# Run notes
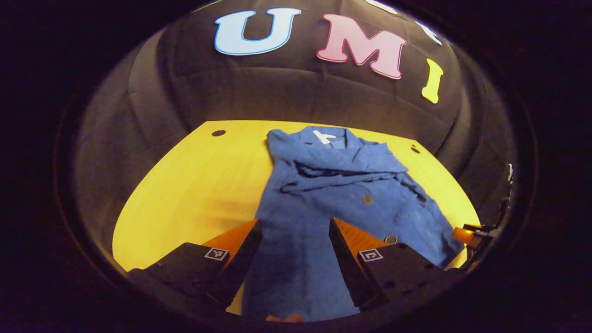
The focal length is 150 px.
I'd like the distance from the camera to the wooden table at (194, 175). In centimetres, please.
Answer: 27.8
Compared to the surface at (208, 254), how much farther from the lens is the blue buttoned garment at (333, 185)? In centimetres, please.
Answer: 21.1
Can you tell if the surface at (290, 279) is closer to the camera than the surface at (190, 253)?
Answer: Nope
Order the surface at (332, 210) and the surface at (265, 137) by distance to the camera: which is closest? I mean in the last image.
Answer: surface at (332, 210)
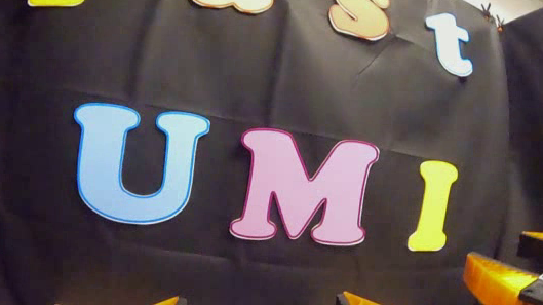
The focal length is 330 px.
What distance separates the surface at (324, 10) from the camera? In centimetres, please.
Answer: 87.2
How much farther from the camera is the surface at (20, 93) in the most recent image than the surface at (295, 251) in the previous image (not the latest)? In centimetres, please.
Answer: 47.6
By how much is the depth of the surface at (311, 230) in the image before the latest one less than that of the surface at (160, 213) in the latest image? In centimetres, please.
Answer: 53.9
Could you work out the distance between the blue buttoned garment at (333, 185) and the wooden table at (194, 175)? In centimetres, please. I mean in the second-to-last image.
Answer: 30.1
